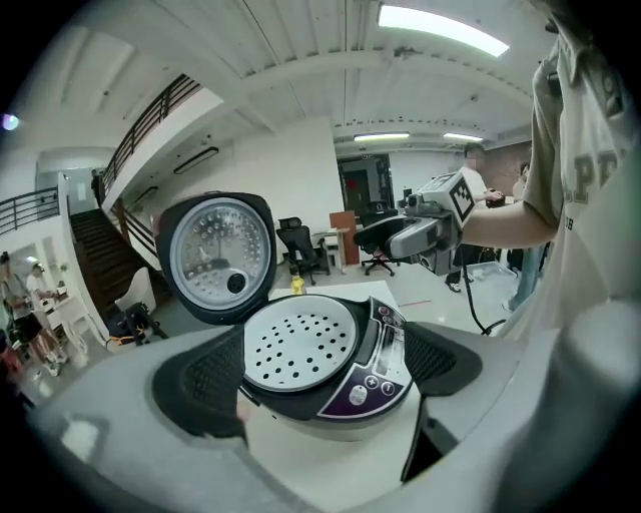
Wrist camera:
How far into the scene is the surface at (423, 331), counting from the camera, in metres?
The surface at (423, 331) sits about 0.07 m away.

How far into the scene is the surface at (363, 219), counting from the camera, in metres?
The surface at (363, 219) sits about 2.01 m away.

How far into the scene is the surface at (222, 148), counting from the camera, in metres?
The surface at (222, 148) sits about 2.36 m away.

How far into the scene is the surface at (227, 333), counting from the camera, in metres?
The surface at (227, 333) sits about 0.06 m away.

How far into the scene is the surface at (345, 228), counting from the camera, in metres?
The surface at (345, 228) sits about 2.64 m away.

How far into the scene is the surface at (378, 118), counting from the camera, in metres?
The surface at (378, 118) sits about 2.45 m away.

